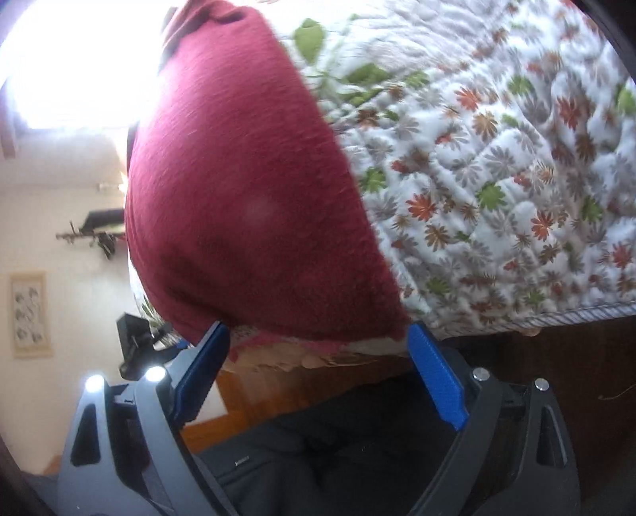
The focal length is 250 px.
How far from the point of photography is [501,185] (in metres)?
0.08

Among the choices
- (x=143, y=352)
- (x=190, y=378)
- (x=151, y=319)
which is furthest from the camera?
(x=151, y=319)

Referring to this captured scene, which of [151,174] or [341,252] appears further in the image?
[151,174]

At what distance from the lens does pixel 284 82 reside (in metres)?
0.10

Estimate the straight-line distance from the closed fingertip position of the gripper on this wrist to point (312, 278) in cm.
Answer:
2.9

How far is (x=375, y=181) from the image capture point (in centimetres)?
11.5

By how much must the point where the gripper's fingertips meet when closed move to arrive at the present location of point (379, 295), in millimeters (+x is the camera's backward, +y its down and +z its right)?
(-2, -17, 31)

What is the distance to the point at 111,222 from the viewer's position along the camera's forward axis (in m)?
1.71

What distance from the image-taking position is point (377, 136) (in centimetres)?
10.6

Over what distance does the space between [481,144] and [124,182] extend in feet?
10.91

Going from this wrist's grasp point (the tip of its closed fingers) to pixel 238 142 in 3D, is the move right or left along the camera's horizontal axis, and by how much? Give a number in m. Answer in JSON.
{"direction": "left", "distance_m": 0.045}

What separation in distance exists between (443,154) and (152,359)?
1.558 feet

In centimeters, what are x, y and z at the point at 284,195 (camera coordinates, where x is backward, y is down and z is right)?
(-11.9, -3.2, -1.8)

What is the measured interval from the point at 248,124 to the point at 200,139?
39 millimetres

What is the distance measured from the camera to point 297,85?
9.8 cm

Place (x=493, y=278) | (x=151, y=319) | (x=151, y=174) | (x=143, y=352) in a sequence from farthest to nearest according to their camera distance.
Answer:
(x=151, y=319) > (x=143, y=352) > (x=151, y=174) > (x=493, y=278)

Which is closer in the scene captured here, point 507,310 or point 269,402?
point 507,310

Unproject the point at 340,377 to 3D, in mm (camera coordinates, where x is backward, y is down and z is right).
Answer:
(-1015, 532, 88)

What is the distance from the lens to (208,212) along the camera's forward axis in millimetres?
143

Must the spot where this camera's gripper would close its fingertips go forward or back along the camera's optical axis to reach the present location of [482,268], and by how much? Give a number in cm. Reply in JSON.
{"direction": "back", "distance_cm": 2.8}

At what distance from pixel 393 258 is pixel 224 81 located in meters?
0.14

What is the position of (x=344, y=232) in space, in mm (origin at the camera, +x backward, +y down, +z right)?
(-118, -13, 12)

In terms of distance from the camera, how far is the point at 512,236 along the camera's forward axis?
0.08 metres

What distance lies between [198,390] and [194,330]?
270 millimetres

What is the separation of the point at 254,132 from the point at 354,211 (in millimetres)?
66

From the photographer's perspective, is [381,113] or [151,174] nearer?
[381,113]

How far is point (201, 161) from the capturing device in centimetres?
12.9
